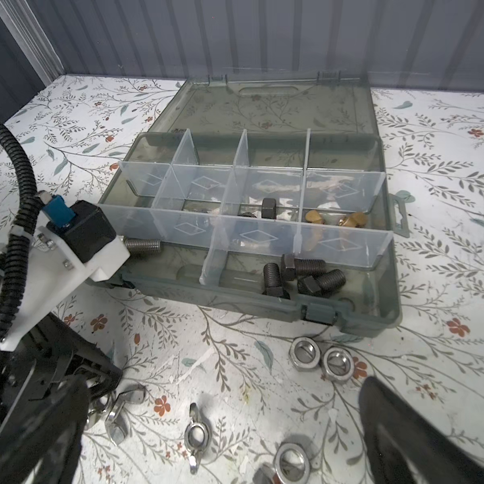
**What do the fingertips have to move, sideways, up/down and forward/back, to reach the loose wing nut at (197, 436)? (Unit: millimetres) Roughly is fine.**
left: 19 millimetres, down: 139 millimetres, forward: 62 millimetres

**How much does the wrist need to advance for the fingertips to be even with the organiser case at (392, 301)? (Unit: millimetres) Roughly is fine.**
approx. 99 millimetres

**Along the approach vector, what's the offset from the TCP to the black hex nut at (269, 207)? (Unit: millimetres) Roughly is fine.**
approx. 214 millimetres

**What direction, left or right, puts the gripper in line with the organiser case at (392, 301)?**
right

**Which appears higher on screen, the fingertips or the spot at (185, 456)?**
the fingertips

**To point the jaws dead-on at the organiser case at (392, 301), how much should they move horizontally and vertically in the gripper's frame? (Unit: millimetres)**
right: 129 millimetres, down: 46 millimetres

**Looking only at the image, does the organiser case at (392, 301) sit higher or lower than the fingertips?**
higher

